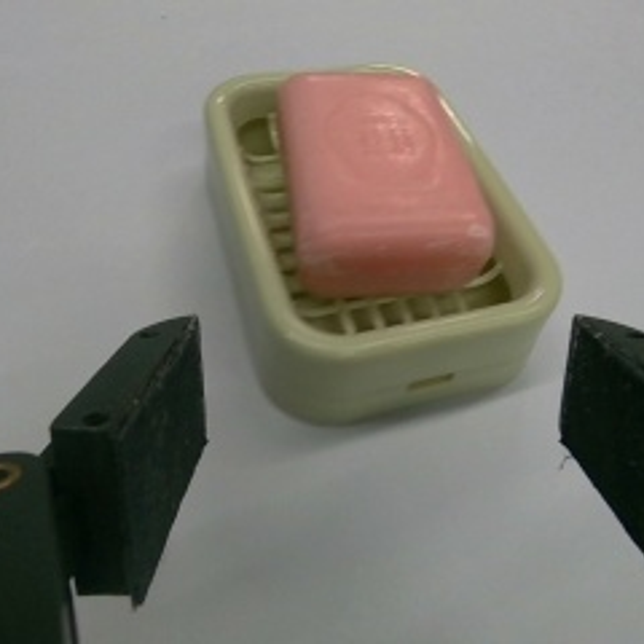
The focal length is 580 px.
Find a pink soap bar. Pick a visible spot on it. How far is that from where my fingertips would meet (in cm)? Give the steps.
Where the fingertips would meet: at (371, 361), depth ≈ 11.4 cm
Pink soap bar: at (395, 229), depth ≈ 15.2 cm
Ahead = object depth - fingertip depth = 15.2 - 11.4 = 3.8 cm
Right of the fingertips ≈ 0.9 cm
Down from the fingertips ≈ -3.2 cm
Straight-line distance = √(ahead² + right² + down²) = √(3.8² + 0.9² + (-3.2)²) = 5.0 cm
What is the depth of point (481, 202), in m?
0.159
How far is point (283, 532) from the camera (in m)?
0.145
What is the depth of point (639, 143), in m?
0.255
